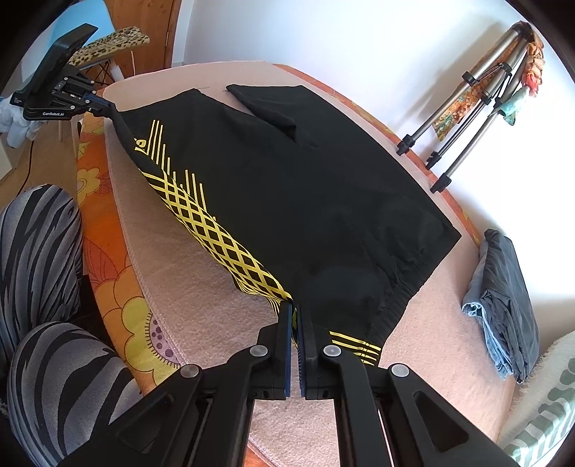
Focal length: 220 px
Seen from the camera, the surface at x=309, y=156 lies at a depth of 26 centimeters.
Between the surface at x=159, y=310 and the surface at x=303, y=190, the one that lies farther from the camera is the surface at x=303, y=190.
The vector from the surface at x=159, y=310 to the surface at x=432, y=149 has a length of 61 centimeters.
